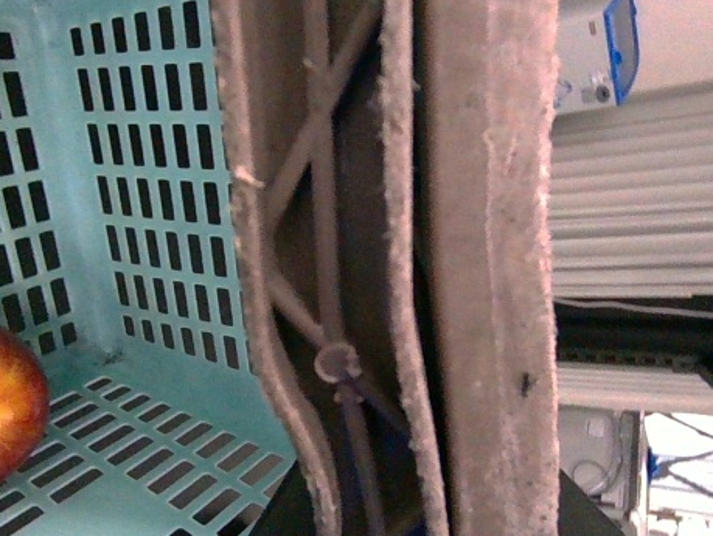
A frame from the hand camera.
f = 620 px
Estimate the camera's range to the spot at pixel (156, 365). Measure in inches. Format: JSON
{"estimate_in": 13.4}
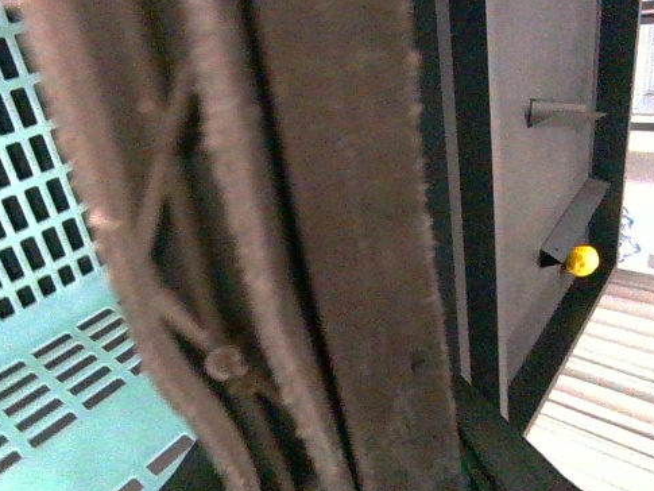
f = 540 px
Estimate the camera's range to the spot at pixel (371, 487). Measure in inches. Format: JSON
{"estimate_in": 2.9}
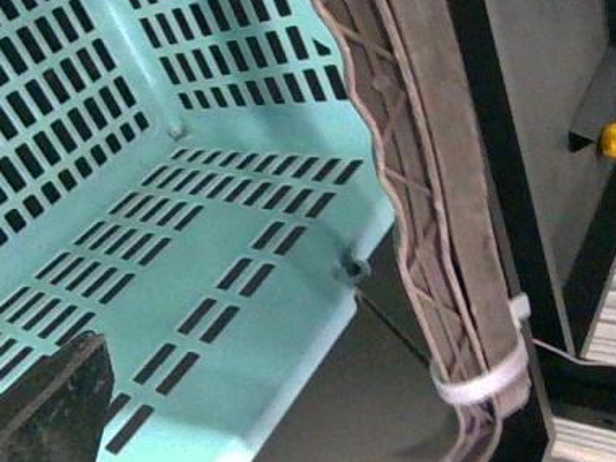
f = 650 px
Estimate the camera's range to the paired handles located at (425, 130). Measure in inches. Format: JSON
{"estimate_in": 5.3}
